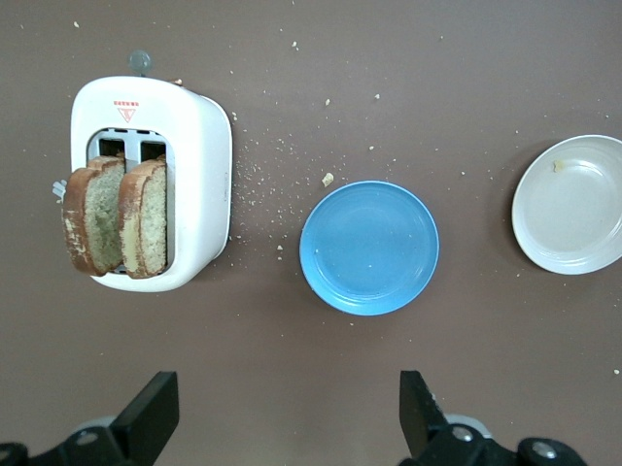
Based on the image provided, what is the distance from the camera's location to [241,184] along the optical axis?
53.9 cm

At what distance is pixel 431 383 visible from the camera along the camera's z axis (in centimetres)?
61.0

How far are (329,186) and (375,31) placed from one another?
0.703ft

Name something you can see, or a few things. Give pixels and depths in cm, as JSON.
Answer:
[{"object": "beige plate", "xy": [573, 203], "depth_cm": 54.4}]

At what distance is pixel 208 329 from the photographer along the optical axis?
1.928 ft

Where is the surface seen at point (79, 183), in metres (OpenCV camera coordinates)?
(-0.200, -0.046, 0.317)

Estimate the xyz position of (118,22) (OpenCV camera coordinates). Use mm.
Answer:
(-259, -283, 491)

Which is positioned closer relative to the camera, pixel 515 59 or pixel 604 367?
pixel 515 59

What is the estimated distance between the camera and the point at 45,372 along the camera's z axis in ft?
1.975

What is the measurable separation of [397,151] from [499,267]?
236 mm

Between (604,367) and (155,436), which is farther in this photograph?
(604,367)

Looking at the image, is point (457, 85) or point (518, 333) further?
point (518, 333)

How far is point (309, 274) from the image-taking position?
547 millimetres

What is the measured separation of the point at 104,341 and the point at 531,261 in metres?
0.672

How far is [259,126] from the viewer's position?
20.53 inches

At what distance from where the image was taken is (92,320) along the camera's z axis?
582mm

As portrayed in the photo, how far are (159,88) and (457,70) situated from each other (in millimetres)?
382

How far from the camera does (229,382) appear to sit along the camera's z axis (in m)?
0.608
